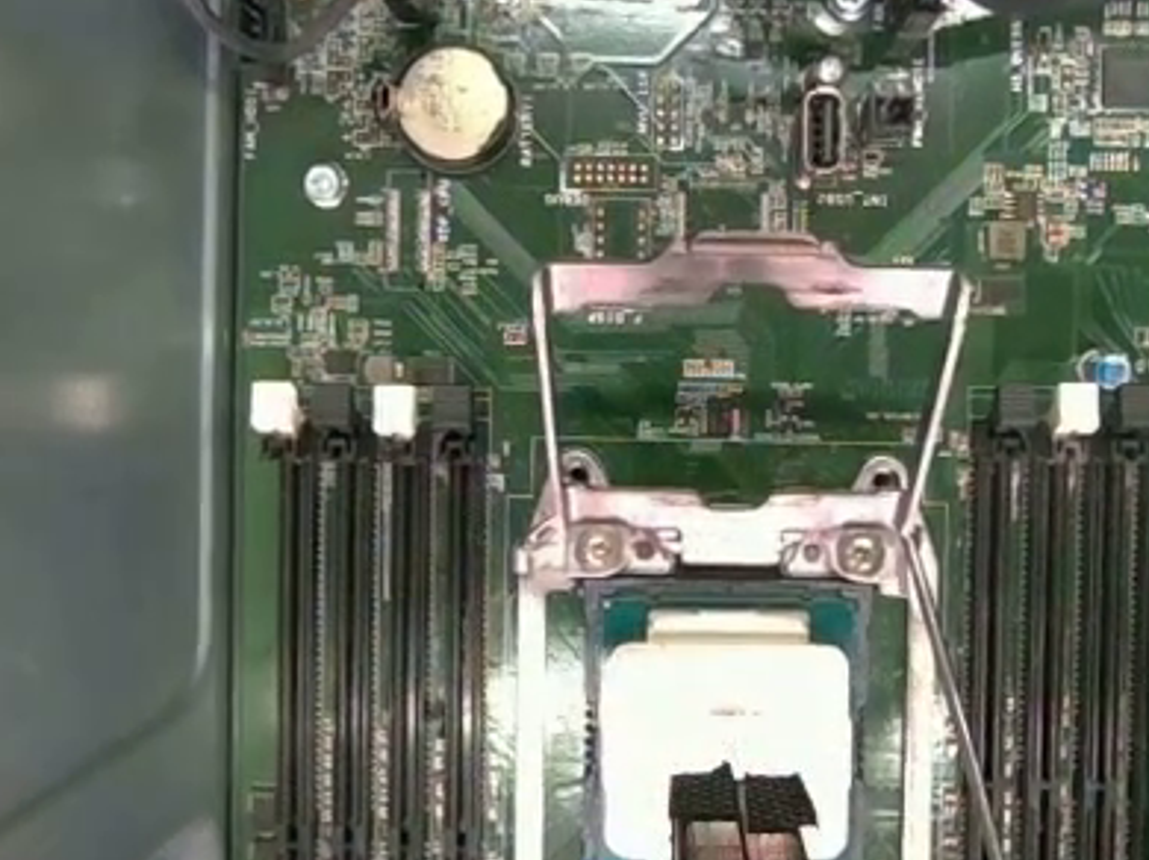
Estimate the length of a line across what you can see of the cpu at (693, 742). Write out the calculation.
Physical size ≈ 4.5 cm
Edges: (599, 742), (852, 742)
Size in the image = 852 − 599 = 253 px
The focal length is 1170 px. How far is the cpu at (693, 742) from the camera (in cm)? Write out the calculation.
Depth = focal length × physical size / size in the image = 1170 × 4.5 / 253 = 20.8 cm
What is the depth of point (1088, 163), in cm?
21.6
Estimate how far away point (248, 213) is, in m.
0.216
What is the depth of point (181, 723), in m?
0.201
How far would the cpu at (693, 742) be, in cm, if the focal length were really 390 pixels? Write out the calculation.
Depth = focal length × physical size / size in the image = 390 × 4.5 / 253 = 6.9 cm
